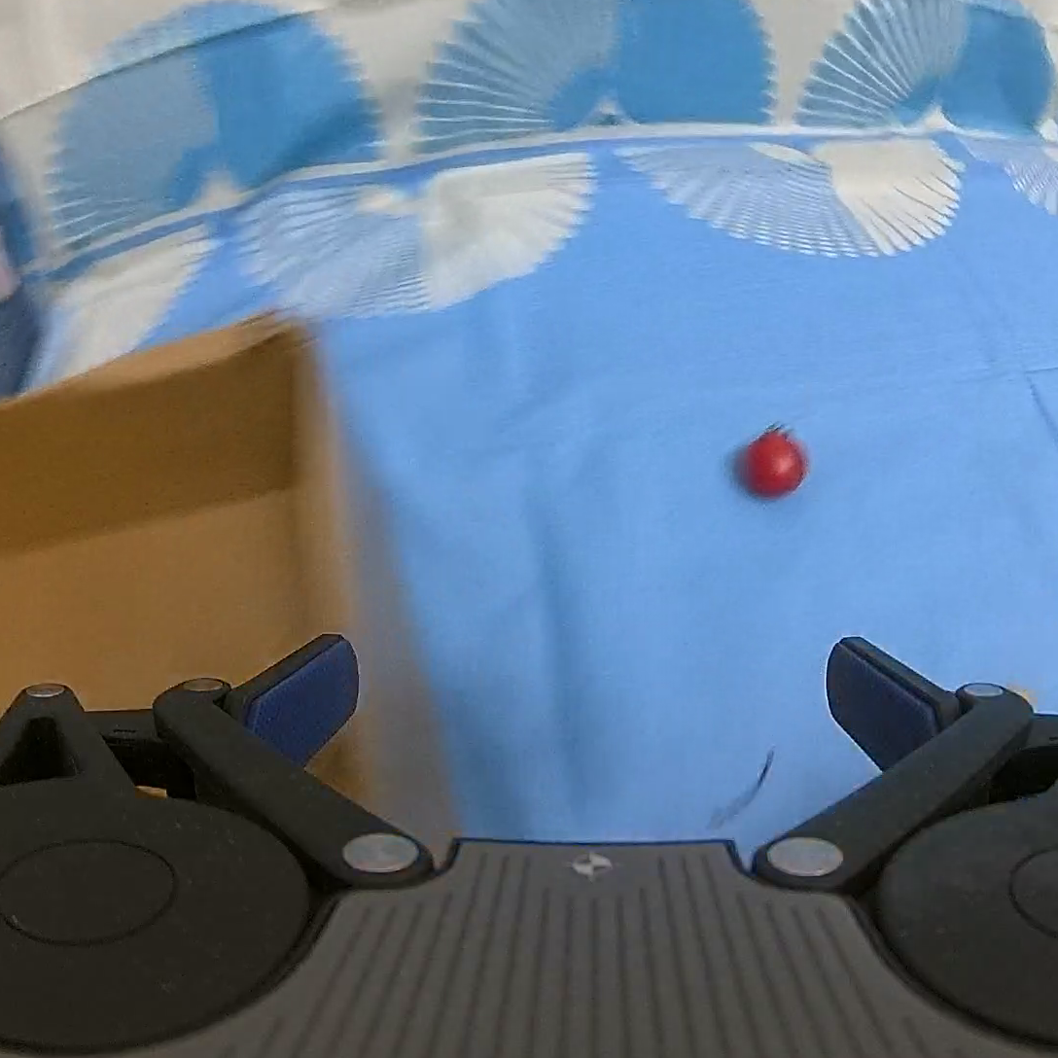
The span of the small red fruit from edge to edge is 3.6 cm.
The small red fruit at column 769, row 463 lies at a distance from the brown cardboard box at column 103, row 519 of about 33.3 cm.
Seen from the camera, the brown cardboard box lies at a depth of 30.1 cm.
